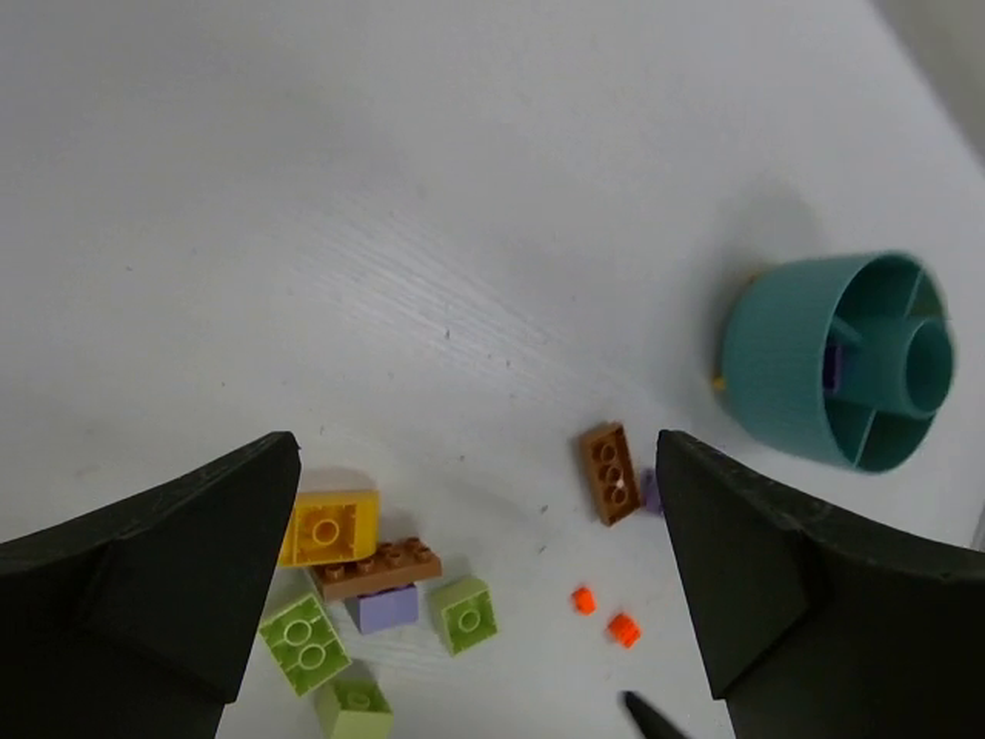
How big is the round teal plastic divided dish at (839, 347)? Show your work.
True size ~ 13.4 cm
Opposite edges: (837, 257), (837, 464)
Size in pixels = 464 - 257 = 207 px
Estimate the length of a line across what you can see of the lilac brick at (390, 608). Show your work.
True size ~ 3.4 cm
Opposite edges: (353, 617), (418, 603)
Size in pixels = sqrt((418 - 353)**2 + (617 - 603)**2) = 66 px
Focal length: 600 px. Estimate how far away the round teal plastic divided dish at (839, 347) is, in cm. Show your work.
Depth = focal length * true size / size in pixels = 600 * 13.4 / 207 = 38.8 cm
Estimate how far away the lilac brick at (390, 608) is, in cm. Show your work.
Depth = focal length * true size / size in pixels = 600 * 3.4 / 66 = 30.9 cm
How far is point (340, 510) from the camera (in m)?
0.309
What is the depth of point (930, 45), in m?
0.550
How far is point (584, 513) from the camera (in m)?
0.406
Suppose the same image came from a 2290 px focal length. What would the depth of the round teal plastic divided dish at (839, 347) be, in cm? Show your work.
Depth = focal length * true size / size in pixels = 2290 * 13.4 / 207 = 148.2 cm
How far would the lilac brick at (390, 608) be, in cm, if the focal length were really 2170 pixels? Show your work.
Depth = focal length * true size / size in pixels = 2170 * 3.4 / 66 = 111.8 cm
